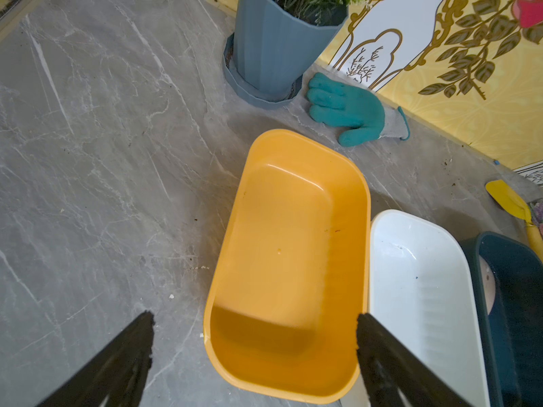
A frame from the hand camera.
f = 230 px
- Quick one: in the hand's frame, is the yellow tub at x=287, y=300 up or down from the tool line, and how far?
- Down 14.1 centimetres.
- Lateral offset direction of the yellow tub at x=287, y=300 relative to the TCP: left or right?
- Right.
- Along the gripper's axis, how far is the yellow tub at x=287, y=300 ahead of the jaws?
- 13.2 centimetres.
